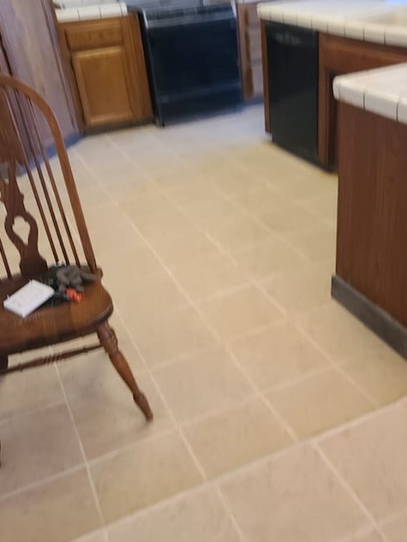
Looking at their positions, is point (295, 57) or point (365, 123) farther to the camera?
point (295, 57)

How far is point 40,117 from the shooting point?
356 cm

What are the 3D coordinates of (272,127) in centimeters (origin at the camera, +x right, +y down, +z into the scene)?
(45, -95, 358)

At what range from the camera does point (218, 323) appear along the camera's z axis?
6.88 feet

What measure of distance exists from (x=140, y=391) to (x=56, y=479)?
0.34 m

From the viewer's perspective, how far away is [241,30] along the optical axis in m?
4.13

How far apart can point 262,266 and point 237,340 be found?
0.51 meters

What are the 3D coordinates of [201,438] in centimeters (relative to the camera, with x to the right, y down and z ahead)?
(0, 49, 163)

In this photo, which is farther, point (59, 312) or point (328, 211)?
point (328, 211)

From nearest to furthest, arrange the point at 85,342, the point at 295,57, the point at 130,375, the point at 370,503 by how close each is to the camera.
the point at 370,503 < the point at 130,375 < the point at 85,342 < the point at 295,57

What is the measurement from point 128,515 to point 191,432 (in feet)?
1.00

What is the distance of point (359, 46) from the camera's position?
100 inches

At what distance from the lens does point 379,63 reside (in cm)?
246

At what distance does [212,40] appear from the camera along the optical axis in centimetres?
398

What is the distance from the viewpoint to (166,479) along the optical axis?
152 cm

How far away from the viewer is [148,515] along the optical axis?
140 centimetres

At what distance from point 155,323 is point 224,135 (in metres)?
2.18

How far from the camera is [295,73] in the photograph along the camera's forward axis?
10.1 ft

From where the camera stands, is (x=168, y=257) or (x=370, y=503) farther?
(x=168, y=257)

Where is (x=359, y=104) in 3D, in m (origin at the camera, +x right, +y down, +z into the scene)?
(0.49, -0.52, 1.68)

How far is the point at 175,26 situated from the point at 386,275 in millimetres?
2781

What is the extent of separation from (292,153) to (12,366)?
2302 mm

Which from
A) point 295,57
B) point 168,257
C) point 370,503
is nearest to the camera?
point 370,503
